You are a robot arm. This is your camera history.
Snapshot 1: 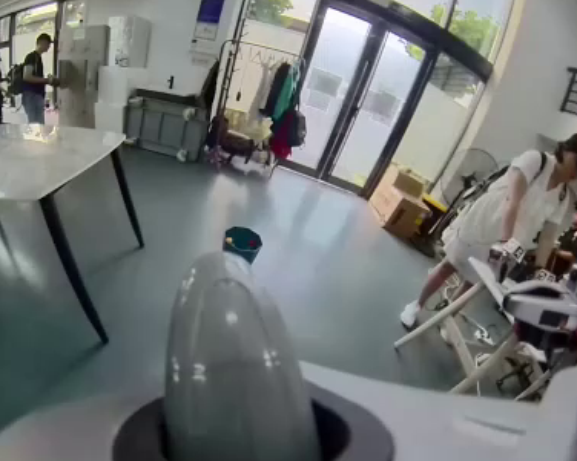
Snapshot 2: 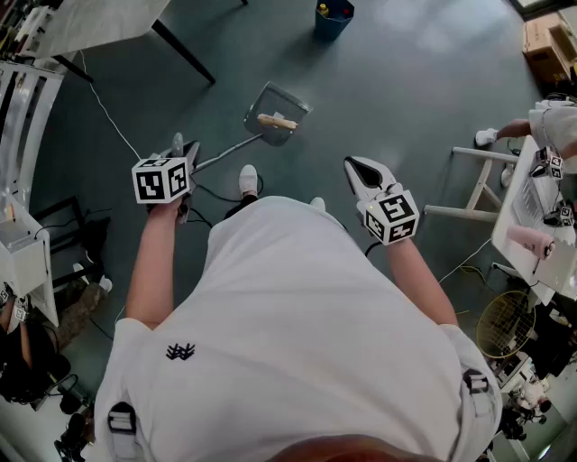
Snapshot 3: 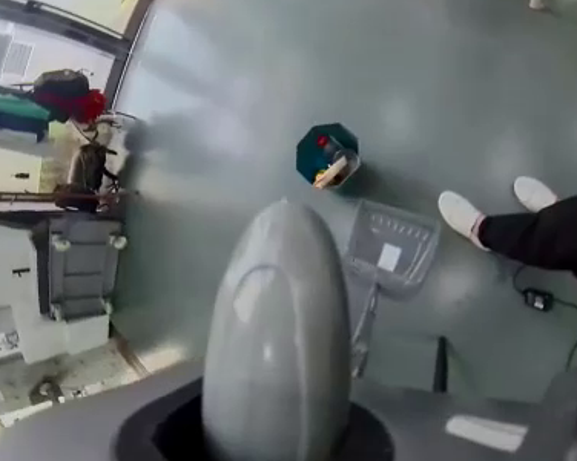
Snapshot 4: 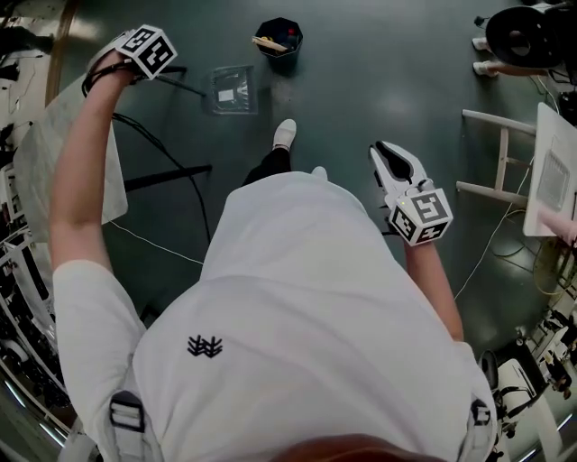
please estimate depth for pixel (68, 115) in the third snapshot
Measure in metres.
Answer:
1.2
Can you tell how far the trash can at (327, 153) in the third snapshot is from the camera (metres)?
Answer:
0.9
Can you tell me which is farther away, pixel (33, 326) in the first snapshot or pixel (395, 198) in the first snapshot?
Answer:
pixel (395, 198) in the first snapshot
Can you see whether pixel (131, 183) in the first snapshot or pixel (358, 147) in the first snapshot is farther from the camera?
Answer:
pixel (358, 147) in the first snapshot
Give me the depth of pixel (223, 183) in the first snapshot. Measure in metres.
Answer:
2.4
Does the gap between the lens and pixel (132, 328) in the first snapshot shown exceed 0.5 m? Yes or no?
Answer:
Yes
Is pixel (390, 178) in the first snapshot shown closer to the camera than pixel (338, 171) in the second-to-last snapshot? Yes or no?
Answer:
No
